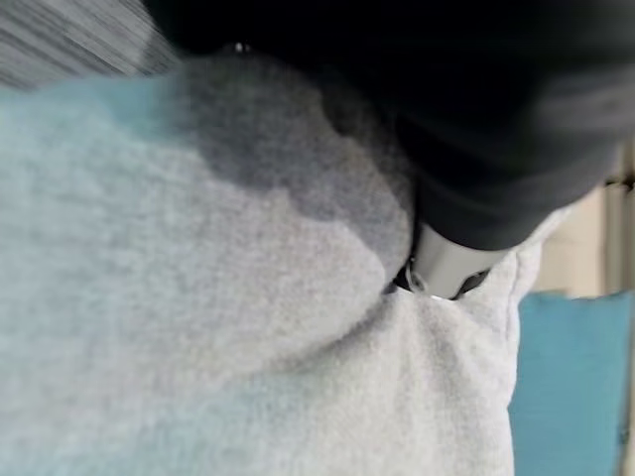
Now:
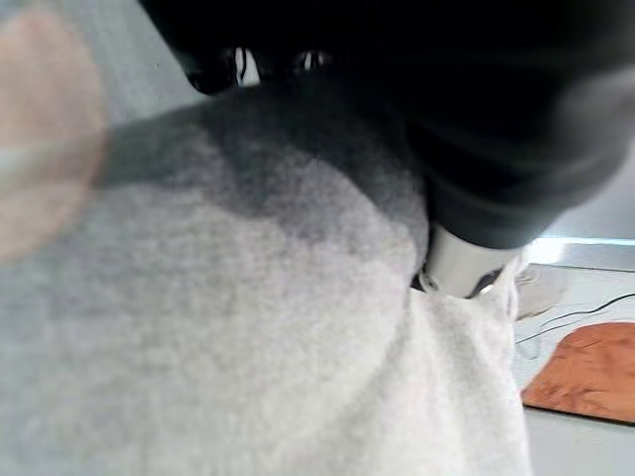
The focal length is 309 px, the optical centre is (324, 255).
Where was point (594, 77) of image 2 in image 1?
on the gripper
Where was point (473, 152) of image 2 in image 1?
on the gripper
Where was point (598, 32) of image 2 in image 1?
on the gripper
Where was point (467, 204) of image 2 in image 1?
on the gripper
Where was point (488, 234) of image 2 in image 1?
on the gripper
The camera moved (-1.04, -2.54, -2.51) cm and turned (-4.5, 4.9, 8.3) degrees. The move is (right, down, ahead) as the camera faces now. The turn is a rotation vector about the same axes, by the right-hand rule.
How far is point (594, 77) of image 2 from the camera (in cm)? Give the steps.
Same point in image 1: it moves with the camera, so can't triangulate
Depth by eye: about 4.5 cm
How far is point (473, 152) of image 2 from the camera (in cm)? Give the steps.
Same point in image 1: it moves with the camera, so can't triangulate
Depth by eye: about 6.0 cm
